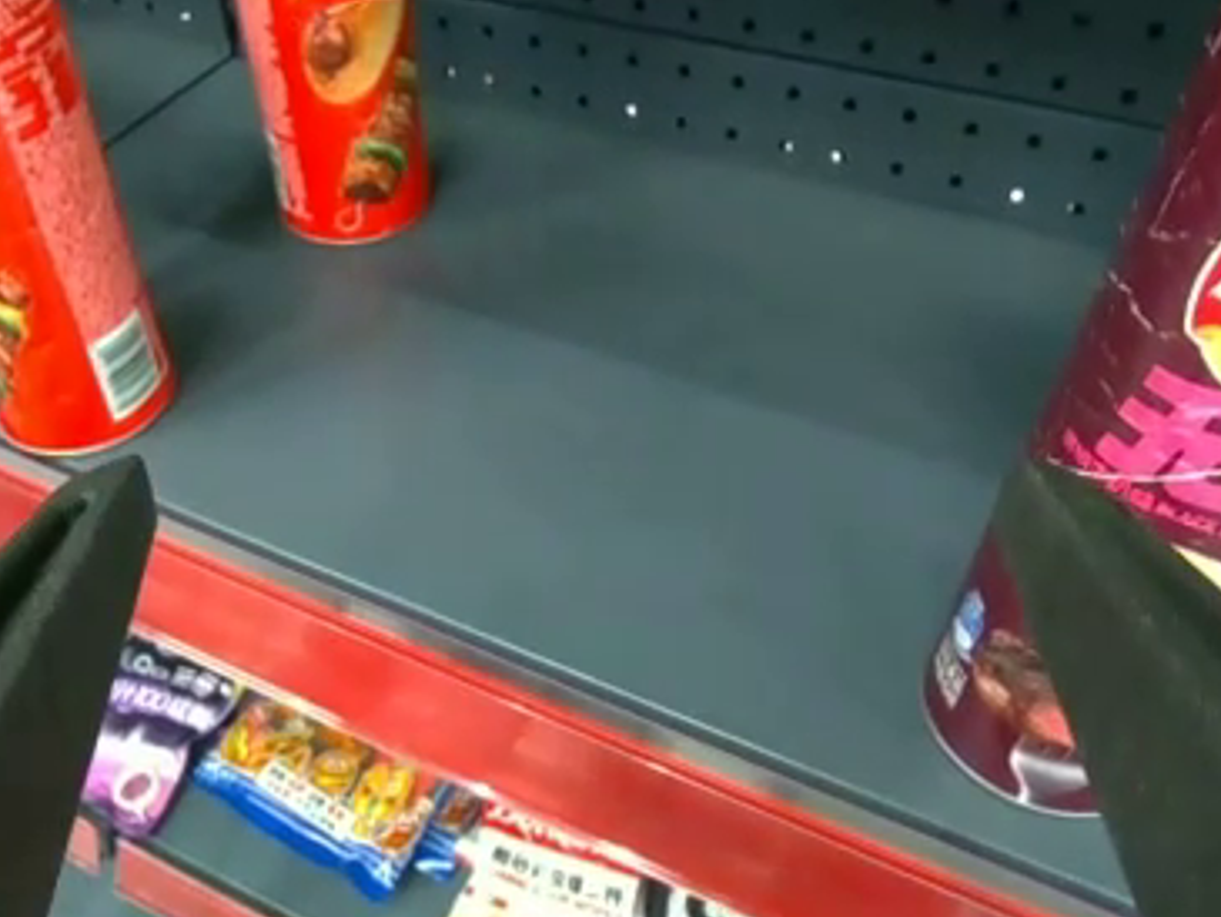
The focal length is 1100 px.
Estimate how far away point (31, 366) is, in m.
0.35
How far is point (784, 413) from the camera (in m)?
0.39
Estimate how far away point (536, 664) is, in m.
0.32
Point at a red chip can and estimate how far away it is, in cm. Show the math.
Pixel: (366, 199)
Edges: (259, 90), (416, 75)
Span in pixels = √((416 - 259)² + (90 - 75)²) = 158 px
Physical span ≈ 6.1 cm
Distance from the camera = focal length × physical span / span in pixels = 1100 × 6.1 / 158 = 42.5 cm
